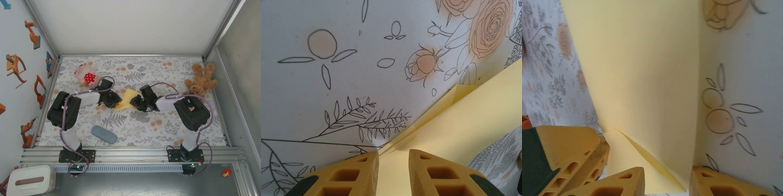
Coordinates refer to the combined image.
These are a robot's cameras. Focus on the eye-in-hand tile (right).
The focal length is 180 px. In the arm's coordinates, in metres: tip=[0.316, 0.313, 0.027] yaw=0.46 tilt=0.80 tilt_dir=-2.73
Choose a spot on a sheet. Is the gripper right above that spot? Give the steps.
Sheet: at (642, 78)
Where the gripper would land: (679, 166)
Error right in the image ≈ -0.027 m
Error up in the image ≈ 0.045 m
Image right, in the arm's axes = (cos(yaw), sin(yaw)) = (cos(0.46), sin(0.46)) = (0.896, 0.444)
Image up, in the arm's axes = (-sin(yaw), cos(yaw)) = (-0.444, 0.896)
Move = error right × image right + error up × image up = -0.027 × (0.896, 0.444) + 0.045 × (-0.444, 0.896) = (-0.044, 0.028) m
Target = tip + move = (0.316, 0.313) + (-0.044, 0.028) = (0.272, 0.341) m
Length of the move = √((-0.044)² + 0.028²) = 0.052 m
Lined up (within 0.02 m)? 0.052 ≥ 0.02, so no
